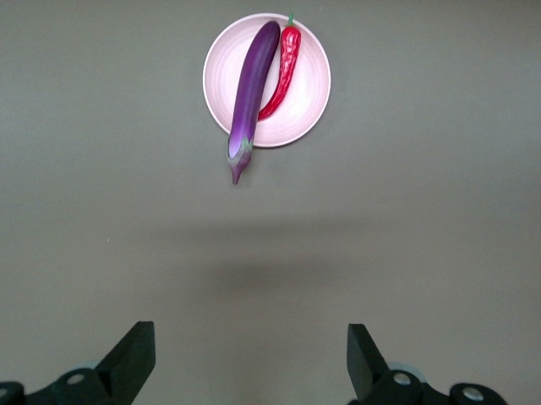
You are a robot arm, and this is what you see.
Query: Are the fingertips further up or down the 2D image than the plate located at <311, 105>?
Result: down
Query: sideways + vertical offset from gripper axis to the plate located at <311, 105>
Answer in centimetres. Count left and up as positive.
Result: -7.1, 19.0
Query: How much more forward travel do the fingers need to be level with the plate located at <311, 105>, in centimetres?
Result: 37.7
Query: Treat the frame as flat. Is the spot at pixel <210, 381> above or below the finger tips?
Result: below
